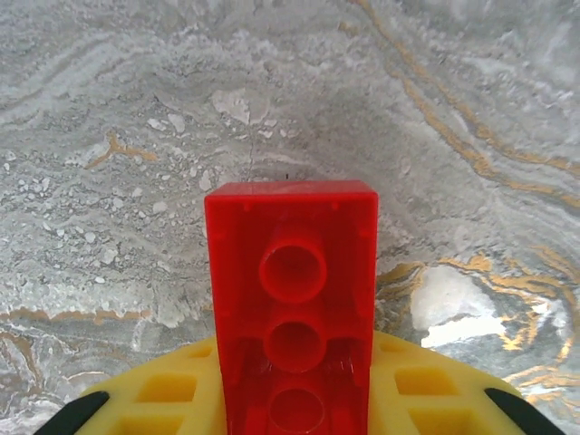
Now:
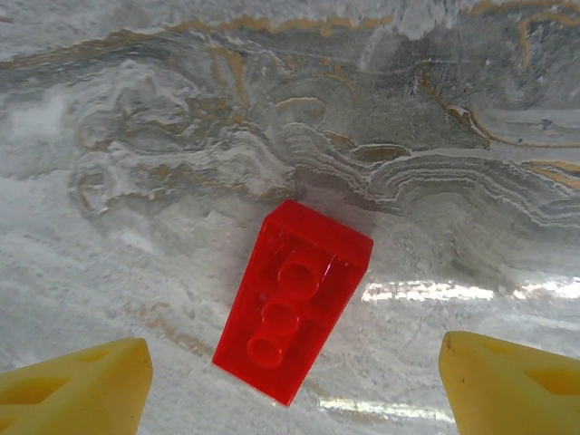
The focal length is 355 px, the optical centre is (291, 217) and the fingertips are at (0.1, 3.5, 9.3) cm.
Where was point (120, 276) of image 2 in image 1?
out of view
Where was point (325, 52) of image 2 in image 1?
[101, 336]
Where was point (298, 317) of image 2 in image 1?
out of view
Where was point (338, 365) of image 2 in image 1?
out of view
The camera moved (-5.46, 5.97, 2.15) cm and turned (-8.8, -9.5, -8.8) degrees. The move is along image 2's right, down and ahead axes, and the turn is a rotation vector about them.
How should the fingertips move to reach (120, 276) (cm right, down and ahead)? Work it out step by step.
Match in image 1: out of view, so can't triangulate
Depth by eye: about 16.2 cm
Right of the camera = (x - centre x) * depth / focal length = (120 - 291) * 16.2 / 355 = -7.8 cm
Down from the camera = (y - centre y) * depth / focal length = (276 - 217) * 16.2 / 355 = 2.7 cm
Offset = (right, down, depth) - fingertips = (-7.8, 2.7, 16.2) - (0.1, 3.5, 9.3) = (-7.9, -0.8, 6.9) cm
Would the fingertips close on that exact spot? no
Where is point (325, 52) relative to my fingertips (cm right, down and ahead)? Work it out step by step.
Match in image 1: (101, 336)
Lens distortion: small
With the camera's turn undone = (101, 336) rotated by (8.8, 9.5, 8.8) degrees = (166, 249)
Shift in y = 249 - 52 = 197 px
Pixels from centre = 249 - 217 = 32 px
Depth = (focal length * move down - pixels from centre * move ahead) / shift = (355 * 5.97 - 32 * 2.15) / 197 = (2119.35 - 68.8) / 197 = 2050.55 / 197 = 10.4 cm
Right of the camera = (x - centre x) * depth / focal length = (325 - 291) * 10.4 / 355 = 1.0 cm
Down from the camera = (y - centre y) * depth / focal length = (52 - 217) * 10.4 / 355 = -4.8 cm
Offset = (right, down, depth) - fingertips = (1.0, -4.8, 10.4) - (0.1, 3.5, 9.3) = (0.9, -8.3, 1.1) cm
Would the fingertips close on that exact spot? no
